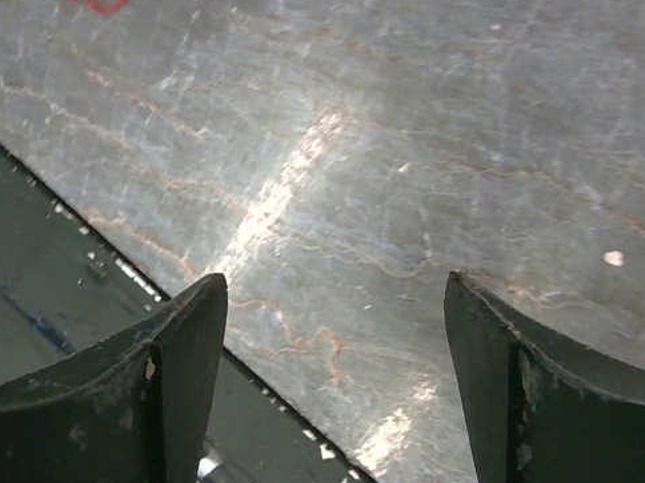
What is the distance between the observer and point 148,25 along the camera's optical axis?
0.262 metres

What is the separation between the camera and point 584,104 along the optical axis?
0.215 m

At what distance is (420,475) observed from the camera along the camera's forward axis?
9.64 inches

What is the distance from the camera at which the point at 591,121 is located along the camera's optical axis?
0.705ft

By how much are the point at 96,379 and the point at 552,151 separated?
0.663ft

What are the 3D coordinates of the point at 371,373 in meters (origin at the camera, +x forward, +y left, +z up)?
(0.247, -0.023, -0.062)

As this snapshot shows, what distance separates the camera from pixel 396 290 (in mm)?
241

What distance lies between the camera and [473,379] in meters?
0.121

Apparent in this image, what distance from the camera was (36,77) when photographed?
280mm

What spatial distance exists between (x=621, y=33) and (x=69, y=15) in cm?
26.8

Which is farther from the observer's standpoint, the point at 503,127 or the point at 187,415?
the point at 503,127

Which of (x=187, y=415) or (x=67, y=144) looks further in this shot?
(x=67, y=144)

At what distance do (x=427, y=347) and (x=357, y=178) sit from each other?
0.277ft

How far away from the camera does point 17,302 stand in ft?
0.954

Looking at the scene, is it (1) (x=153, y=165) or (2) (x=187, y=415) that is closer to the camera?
(2) (x=187, y=415)

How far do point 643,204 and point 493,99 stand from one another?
7.7 centimetres

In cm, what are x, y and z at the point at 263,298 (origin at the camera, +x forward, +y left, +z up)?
(25.8, 2.9, -2.8)

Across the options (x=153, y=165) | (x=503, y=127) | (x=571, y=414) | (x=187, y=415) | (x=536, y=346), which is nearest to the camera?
(x=571, y=414)

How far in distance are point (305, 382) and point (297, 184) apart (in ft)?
0.316

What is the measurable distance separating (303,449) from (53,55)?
24.2cm

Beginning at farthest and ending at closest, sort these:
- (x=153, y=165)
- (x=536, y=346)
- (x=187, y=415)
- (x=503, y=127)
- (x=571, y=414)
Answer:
(x=153, y=165) → (x=503, y=127) → (x=187, y=415) → (x=536, y=346) → (x=571, y=414)

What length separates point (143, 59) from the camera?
0.264 meters

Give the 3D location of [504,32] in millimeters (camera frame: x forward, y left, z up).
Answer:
(221, -79, 91)
